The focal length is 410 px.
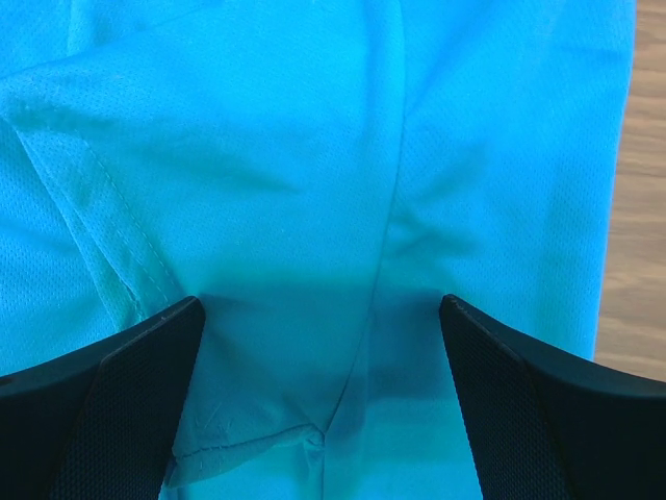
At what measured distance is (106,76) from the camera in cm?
13.2

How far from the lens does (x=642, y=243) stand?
0.487 ft

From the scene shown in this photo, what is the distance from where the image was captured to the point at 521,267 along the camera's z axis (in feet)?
0.472

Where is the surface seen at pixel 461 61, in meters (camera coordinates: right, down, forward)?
(0.042, -0.063, 0.135)

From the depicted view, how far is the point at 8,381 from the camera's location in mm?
77

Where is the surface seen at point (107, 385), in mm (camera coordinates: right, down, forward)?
(-49, 29, 87)

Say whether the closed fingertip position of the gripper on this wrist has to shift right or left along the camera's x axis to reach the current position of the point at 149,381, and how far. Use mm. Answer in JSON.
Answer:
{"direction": "left", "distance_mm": 43}

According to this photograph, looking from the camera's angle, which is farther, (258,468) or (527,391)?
(258,468)

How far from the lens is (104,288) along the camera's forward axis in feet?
0.460

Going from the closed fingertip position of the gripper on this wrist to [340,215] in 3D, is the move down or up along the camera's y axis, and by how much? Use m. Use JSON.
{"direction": "up", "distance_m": 0.032}

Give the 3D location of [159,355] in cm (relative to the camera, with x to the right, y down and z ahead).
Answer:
(-4.9, 2.9, 11.2)

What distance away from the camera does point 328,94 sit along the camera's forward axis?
5.35 inches

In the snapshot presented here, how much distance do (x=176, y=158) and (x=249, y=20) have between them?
0.172ft

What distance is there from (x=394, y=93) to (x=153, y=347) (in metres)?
0.107

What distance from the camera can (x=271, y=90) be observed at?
135 millimetres

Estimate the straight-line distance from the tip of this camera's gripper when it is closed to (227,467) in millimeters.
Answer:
69

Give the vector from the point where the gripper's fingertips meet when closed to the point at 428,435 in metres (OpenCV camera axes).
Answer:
(0.040, 0.049, 0.002)

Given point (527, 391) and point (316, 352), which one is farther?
point (316, 352)

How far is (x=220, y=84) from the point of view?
13.5cm

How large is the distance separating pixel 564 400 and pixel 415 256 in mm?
79

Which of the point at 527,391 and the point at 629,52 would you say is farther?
the point at 629,52

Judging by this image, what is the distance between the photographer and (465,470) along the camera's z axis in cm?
15.3

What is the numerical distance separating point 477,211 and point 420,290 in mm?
33

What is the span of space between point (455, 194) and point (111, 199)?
0.117 meters

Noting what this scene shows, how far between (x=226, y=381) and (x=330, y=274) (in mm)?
55
